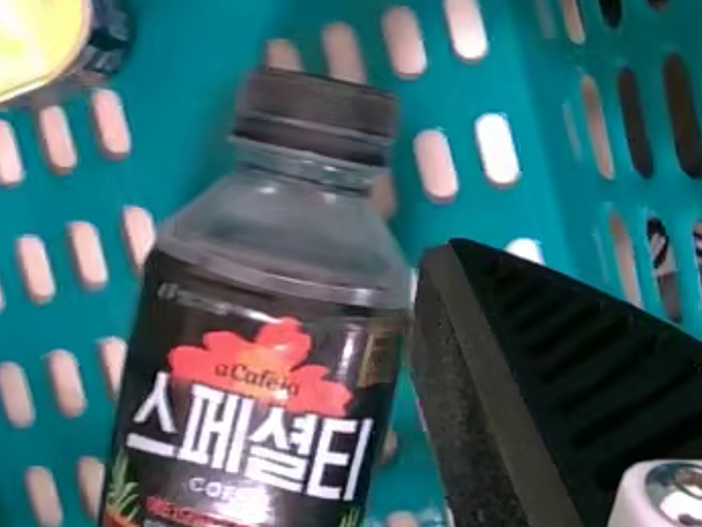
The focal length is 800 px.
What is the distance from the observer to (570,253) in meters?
0.239

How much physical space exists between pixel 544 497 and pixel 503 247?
0.168m

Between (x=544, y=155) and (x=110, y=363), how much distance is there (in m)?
0.145

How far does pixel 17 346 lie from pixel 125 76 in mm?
93

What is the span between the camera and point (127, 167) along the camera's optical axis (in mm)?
236

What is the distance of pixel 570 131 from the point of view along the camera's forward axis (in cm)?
22.1

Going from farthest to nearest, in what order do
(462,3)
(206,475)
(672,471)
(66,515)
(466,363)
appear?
(66,515) > (462,3) > (206,475) > (466,363) > (672,471)

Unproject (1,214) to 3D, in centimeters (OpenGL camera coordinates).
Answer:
(-11.0, 1.5, -23.7)

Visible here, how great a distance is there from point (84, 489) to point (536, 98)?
0.184 m

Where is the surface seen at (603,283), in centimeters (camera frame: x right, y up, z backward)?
(6.8, -0.5, -23.1)

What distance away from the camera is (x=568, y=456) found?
8.2 cm

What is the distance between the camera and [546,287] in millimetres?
108

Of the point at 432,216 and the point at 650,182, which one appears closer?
the point at 650,182

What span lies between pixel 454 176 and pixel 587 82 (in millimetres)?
49

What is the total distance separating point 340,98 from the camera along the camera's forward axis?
0.600ft

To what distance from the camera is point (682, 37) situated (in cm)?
15.6

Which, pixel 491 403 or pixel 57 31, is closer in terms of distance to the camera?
pixel 491 403

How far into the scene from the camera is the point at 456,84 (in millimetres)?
233

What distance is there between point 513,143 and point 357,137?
69mm

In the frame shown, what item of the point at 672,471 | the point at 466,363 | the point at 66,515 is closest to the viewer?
the point at 672,471

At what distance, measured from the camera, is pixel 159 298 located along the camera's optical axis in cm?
17.7

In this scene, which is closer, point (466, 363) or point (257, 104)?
point (466, 363)

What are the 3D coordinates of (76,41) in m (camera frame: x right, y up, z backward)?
(-0.066, 0.053, -0.181)
